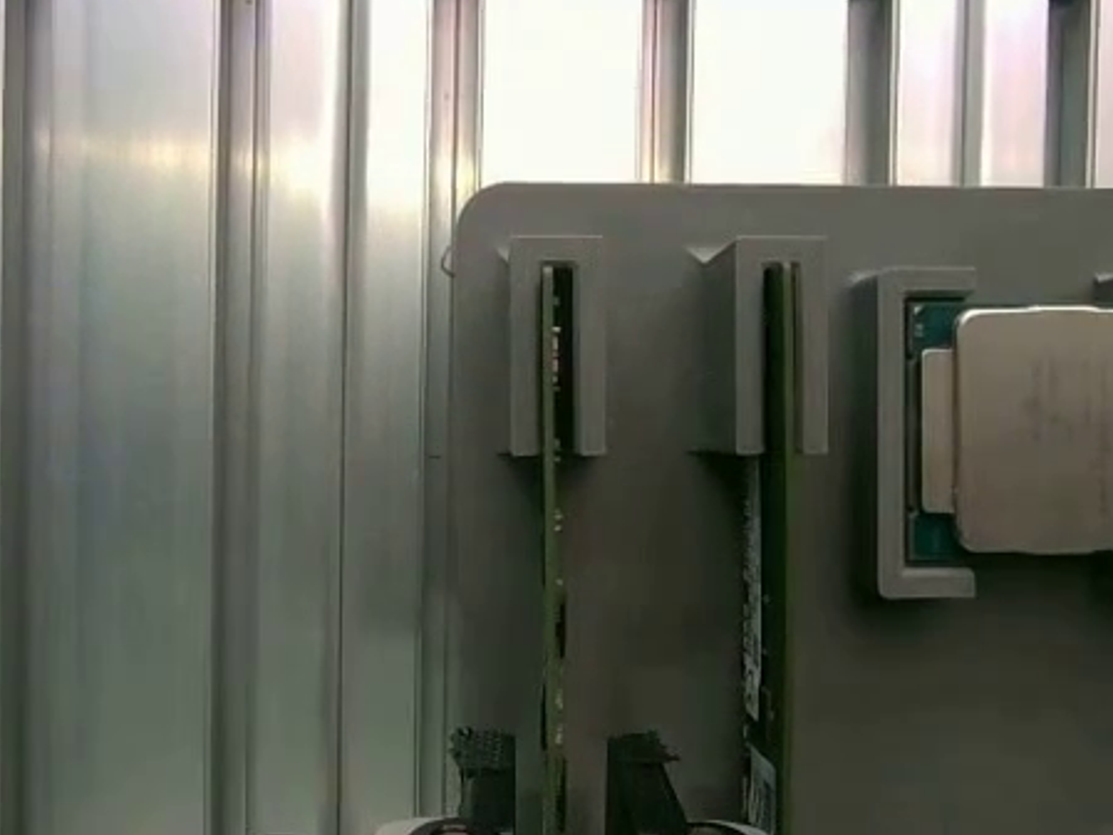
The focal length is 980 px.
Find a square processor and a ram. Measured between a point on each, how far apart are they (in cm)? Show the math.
Square processor: at (1062, 424), depth ≈ 16.8 cm
Ram: at (551, 524), depth ≈ 15.8 cm
Gap across the image ≈ 9.1 cm
Depth gap = 16.8 - 15.8 = 1.0 cm
Straight-line distance = sqrt(gap across the image^2 + depth gap^2) = sqrt(9.1^2 + 1.0^2) = 9.2 cm
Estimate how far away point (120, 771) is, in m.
0.183
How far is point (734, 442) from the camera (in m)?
0.158
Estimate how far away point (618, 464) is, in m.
0.179
